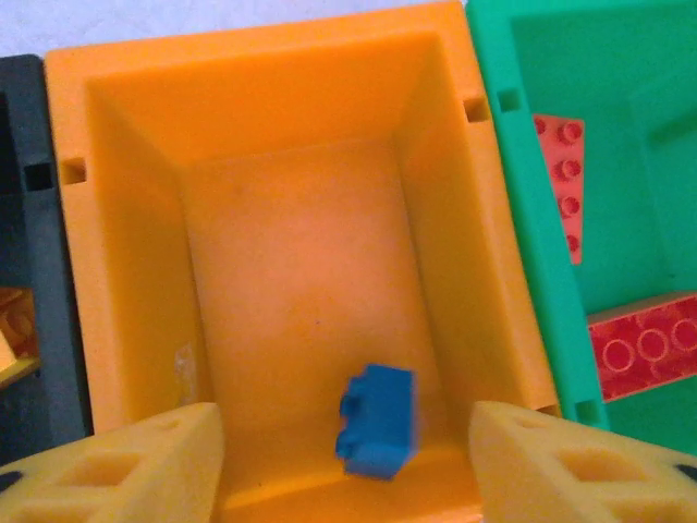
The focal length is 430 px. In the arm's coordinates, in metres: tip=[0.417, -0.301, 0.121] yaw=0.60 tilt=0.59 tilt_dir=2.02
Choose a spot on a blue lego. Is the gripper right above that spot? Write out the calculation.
Blue lego: at (376, 441)
Where the gripper would land: (323, 371)
Error right in the image: about 0.016 m
Error up in the image: about -0.019 m
Image right, in the arm's axes = (cos(yaw), sin(yaw)) = (cos(0.60), sin(0.60)) = (0.825, 0.565)
Image up, in the arm's axes = (-sin(yaw), cos(yaw)) = (-0.565, 0.825)
Move = error right * image right + error up * image up = 0.016 * (0.825, 0.565) + (-0.019) * (-0.565, 0.825) = (0.024, -0.007) m
Goal = tip + move = (0.417, -0.301) + (0.024, -0.007) = (0.441, -0.308) m
Distance to move = sqrt(0.024^2 + (-0.007)^2) = 0.025 m
Lined up (within 0.02 m)? 0.025 >= 0.02, so no
